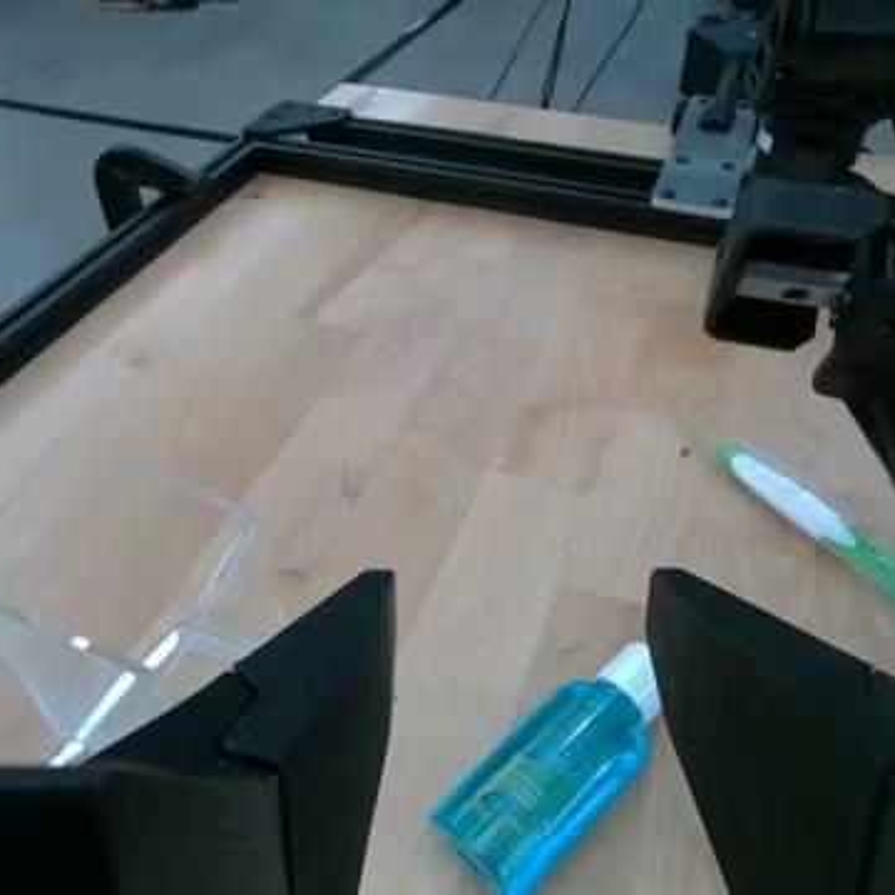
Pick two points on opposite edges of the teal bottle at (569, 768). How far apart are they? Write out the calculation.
Real size: about 3.5 cm
Edge pixels: (522, 720), (606, 805)
Size in the image = sqrt((606 - 522)^2 + (805 - 720)^2) = 120 px
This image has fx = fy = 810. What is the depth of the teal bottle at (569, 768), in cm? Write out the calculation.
Distance from the camera = focal length * real size / size in the image = 810 * 3.5 / 120 = 23.6 cm
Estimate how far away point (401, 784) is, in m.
0.256
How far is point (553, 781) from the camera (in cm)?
23.7
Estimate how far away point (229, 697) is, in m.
0.070
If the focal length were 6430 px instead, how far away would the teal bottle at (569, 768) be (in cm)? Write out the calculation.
Distance from the camera = focal length * real size / size in the image = 6430 * 3.5 / 120 = 187.5 cm
